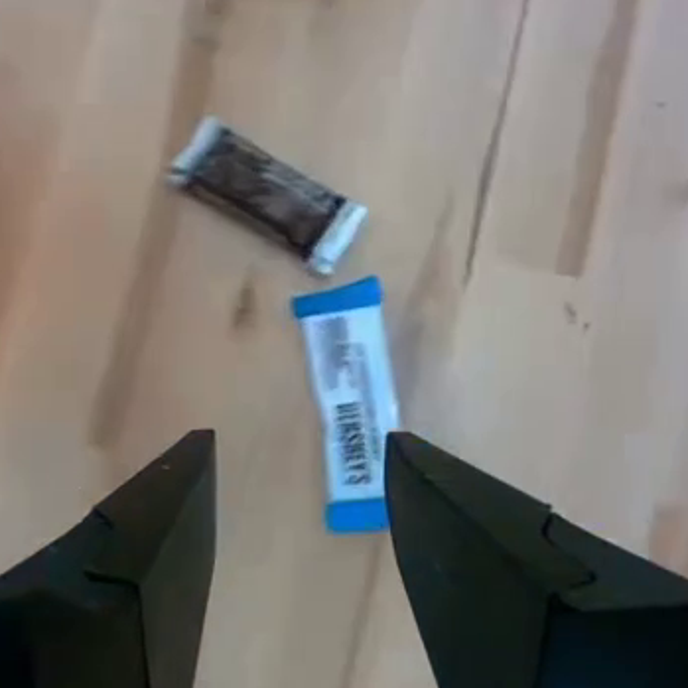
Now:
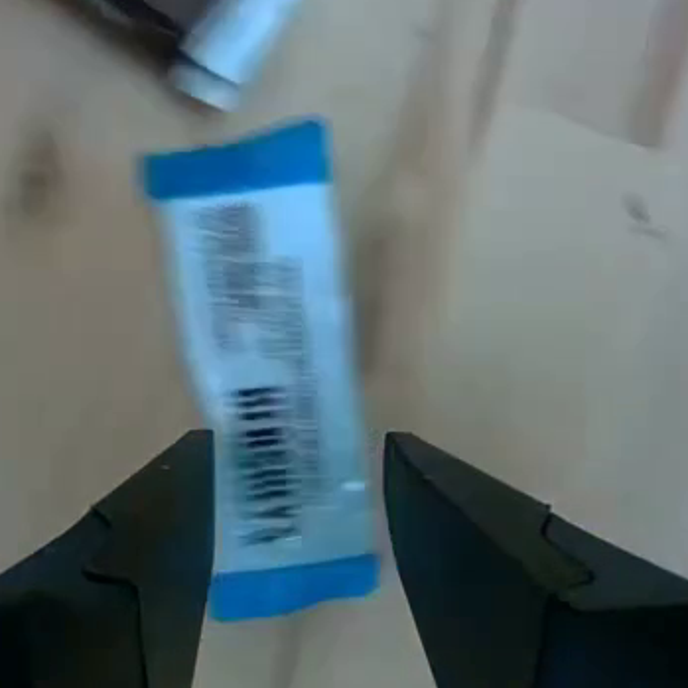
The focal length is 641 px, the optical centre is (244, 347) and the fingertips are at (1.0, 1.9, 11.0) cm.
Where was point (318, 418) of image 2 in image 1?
[375, 418]
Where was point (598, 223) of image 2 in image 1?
[547, 323]
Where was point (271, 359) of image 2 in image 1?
[353, 389]
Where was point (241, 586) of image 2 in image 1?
[347, 510]
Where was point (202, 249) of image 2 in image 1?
[319, 339]
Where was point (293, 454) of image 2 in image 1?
[366, 436]
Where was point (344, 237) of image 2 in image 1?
[388, 329]
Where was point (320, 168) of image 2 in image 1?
[377, 298]
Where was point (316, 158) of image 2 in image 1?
[375, 293]
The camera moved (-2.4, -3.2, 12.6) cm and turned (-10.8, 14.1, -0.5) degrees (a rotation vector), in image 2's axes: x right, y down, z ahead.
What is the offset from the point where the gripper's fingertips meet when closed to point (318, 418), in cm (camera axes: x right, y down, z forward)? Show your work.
In image 1: (375, 418)
Lens distortion: small
Without the rotation = (375, 418) rotated by (10.8, -14.1, 0.5) degrees = (215, 296)
Parallax in y = 296 - 418 = -122 px
Pixels from centre = 296 - 347 = -51 px
Depth = (focal length * move down - pixels from centre * move ahead) / parallax = (641 * (-3.2) - (-51) * 12.6) / (-122) = (-2051.2 - (-642.6)) / (-122) = -1408.6 / (-122) = 11.5 cm
Right of the camera = (x - centre x) * depth / focal length = (318 - 244) * 11.5 / 641 = 1.3 cm
Down from the camera = (y - centre y) * depth / focal length = (418 - 347) * 11.5 / 641 = 1.3 cm
From the fingertips = (right, down, depth) - fingertips = (1.3, 1.3, 11.5) - (1.0, 1.9, 11.0) = (0.3, -0.6, 0.5) cm
Between the fingers? maybe
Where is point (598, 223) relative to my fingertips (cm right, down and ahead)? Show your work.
In image 1: (547, 323)
Lens distortion: small
Without the rotation = (547, 323) rotated by (10.8, -14.1, 0.5) degrees = (376, 208)
Parallax in x = 376 - 598 = -222 px
Pixels from centre = 376 - 244 = 132 px
Depth = (focal length * move right - pixels from centre * move ahead) / parallax = (641 * (-2.4) - 132 * 12.6) / (-222) = (-1538.4 - 1663.2) / (-222) = -3201.6 / (-222) = 14.4 cm
Right of the camera = (x - centre x) * depth / focal length = (598 - 244) * 14.4 / 641 = 8.0 cm
Down from the camera = (y - centre y) * depth / focal length = (223 - 347) * 14.4 / 641 = -2.8 cm
From the fingertips = (right, down, depth) - fingertips = (8.0, -2.8, 14.4) - (1.0, 1.9, 11.0) = (7.0, -4.7, 3.4) cm
Between the fingers? no
